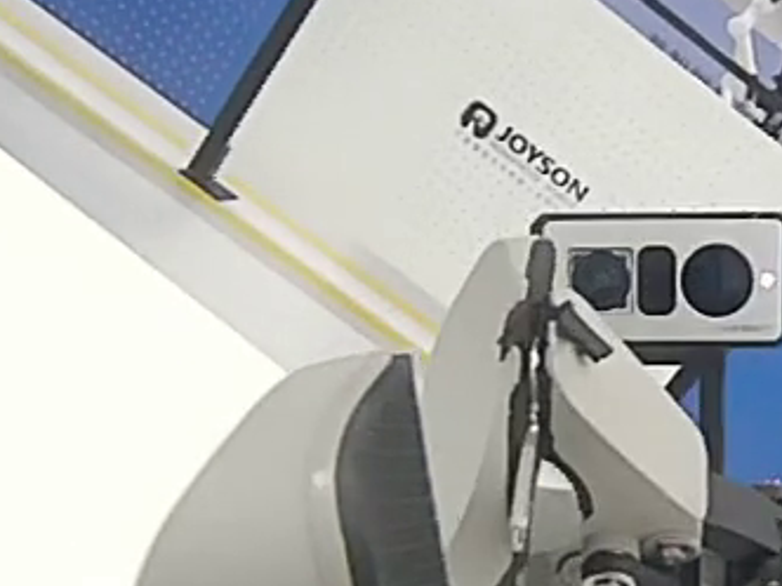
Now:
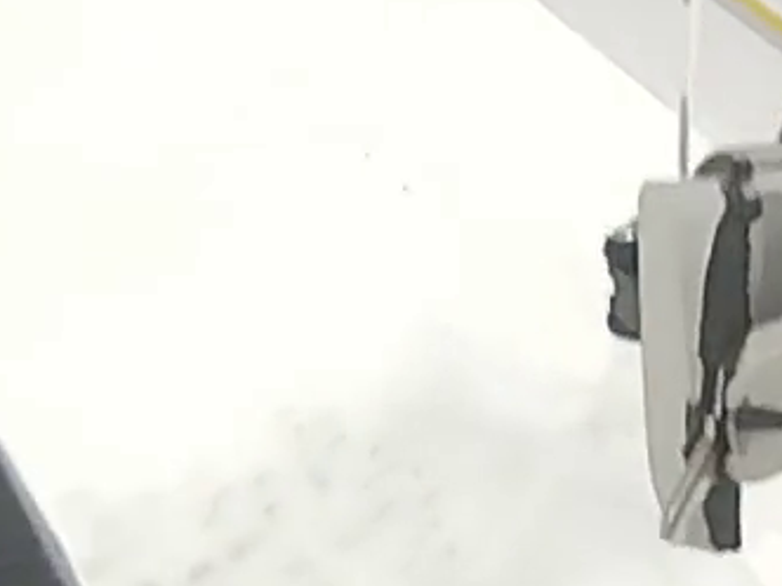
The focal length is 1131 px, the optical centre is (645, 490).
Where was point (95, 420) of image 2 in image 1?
out of view
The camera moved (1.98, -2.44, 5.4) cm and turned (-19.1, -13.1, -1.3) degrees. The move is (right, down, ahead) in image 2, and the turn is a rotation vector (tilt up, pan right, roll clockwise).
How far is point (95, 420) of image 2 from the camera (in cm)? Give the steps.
Match in image 1: out of view, so can't triangulate
Depth ≈ 28.7 cm
